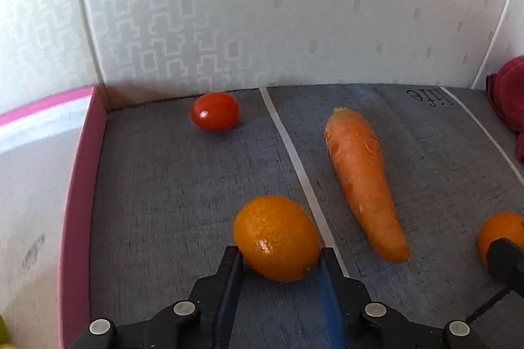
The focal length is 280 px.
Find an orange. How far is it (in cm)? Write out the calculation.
Position in the image: (276, 238)
Opposite edges: (253, 199), (300, 278)
Span in the image = √((300 − 253)² + (278 − 199)²) = 92 px
Physical span ≈ 3.7 cm
Depth = focal length × physical span ÷ span in the image = 280 × 3.7 ÷ 92 = 11.3 cm
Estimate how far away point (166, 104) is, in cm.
19.9
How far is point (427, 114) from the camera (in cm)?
21.9
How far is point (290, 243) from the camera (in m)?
0.103
